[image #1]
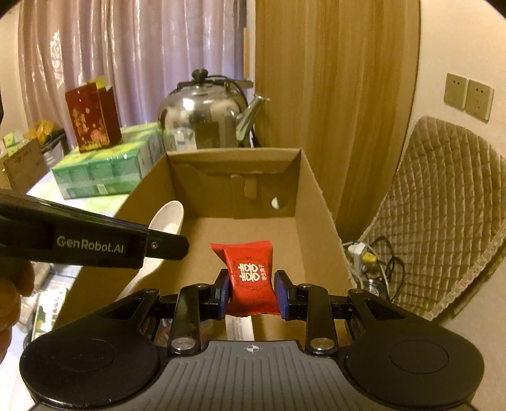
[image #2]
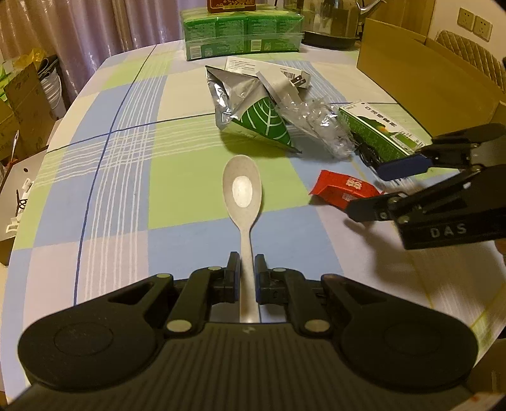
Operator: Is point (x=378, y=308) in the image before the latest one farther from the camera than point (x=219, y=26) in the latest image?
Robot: No.
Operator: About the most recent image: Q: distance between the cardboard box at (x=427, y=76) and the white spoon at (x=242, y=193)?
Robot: 348 mm.
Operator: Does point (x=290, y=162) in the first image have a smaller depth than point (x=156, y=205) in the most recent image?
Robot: No.
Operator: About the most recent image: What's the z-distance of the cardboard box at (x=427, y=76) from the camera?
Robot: 253 mm.
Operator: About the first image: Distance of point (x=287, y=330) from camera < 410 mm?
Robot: Yes.
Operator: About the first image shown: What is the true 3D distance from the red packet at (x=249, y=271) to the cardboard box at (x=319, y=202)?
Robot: 135 mm.
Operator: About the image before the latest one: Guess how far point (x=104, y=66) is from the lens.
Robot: 1038 mm.
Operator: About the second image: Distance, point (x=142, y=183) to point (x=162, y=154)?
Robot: 45 mm.
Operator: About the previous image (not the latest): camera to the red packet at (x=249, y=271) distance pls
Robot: 138 mm.
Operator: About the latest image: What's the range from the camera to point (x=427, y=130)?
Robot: 293 mm.
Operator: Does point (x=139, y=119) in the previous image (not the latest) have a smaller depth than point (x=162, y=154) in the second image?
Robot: No.
